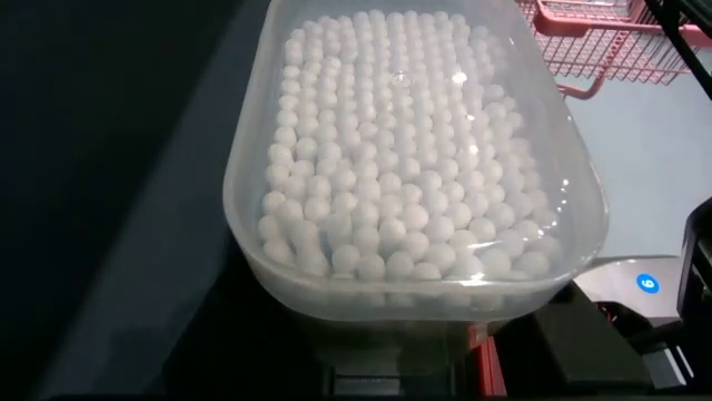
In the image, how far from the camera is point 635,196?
1212mm

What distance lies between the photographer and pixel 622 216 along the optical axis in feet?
3.809

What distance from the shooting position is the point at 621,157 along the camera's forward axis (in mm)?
1310
